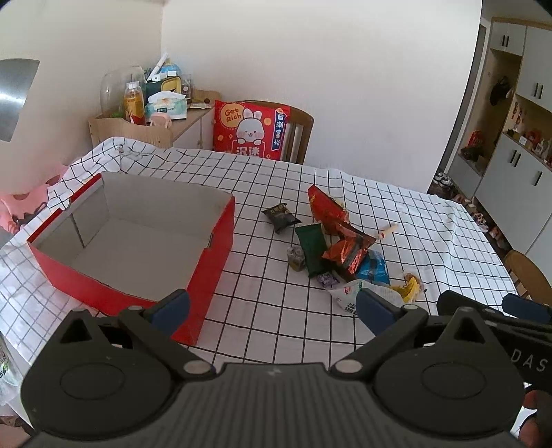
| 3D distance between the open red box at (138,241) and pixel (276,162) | 446 mm |
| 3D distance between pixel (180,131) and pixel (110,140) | 246 mm |
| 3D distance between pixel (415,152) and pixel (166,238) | 1350 mm |
